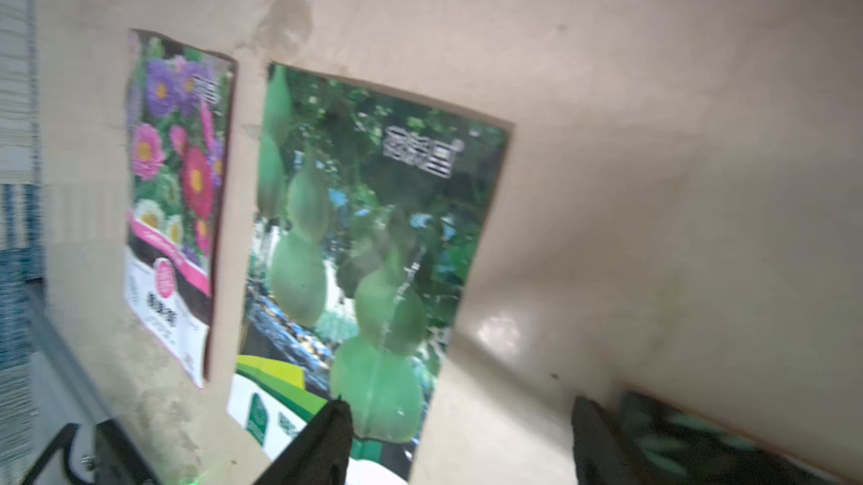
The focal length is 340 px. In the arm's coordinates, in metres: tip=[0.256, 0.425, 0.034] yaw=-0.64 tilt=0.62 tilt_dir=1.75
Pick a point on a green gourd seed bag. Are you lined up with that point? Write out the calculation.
Green gourd seed bag: pixel (360, 245)
Where the gripper would land if lowered vertically: (489, 390)
Error right in the picture ~ -0.054 m
Error up in the picture ~ 0.043 m
Picture right, in the arm's axes = (cos(yaw), sin(yaw)) = (cos(-0.64), sin(-0.64)) = (0.802, -0.597)
Picture up, in the arm's axes = (-sin(yaw), cos(yaw)) = (0.597, 0.802)
Move = error right * picture right + error up * picture up = -0.054 * (0.802, -0.597) + 0.043 * (0.597, 0.802) = (-0.018, 0.067) m
Goal = tip + move = (0.256, 0.425) + (-0.018, 0.067) = (0.238, 0.492) m
Length of the move = sqrt((-0.018)**2 + 0.067**2) = 0.069 m
Lined up (within 0.02 m)? 0.069 >= 0.02, so no
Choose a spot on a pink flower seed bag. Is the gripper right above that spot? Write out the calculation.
Pink flower seed bag: pixel (177, 193)
Where the gripper would land if lowered vertically: (489, 390)
Error right in the picture ~ -0.194 m
Error up in the picture ~ 0.064 m
Picture right, in the arm's axes = (cos(yaw), sin(yaw)) = (cos(-0.64), sin(-0.64)) = (0.802, -0.597)
Picture up, in the arm's axes = (-sin(yaw), cos(yaw)) = (0.597, 0.802)
Move = error right * picture right + error up * picture up = -0.194 * (0.802, -0.597) + 0.064 * (0.597, 0.802) = (-0.117, 0.167) m
Goal = tip + move = (0.256, 0.425) + (-0.117, 0.167) = (0.139, 0.592) m
Length of the move = sqrt((-0.117)**2 + 0.167**2) = 0.204 m
Lined up (within 0.02 m)? 0.204 >= 0.02, so no
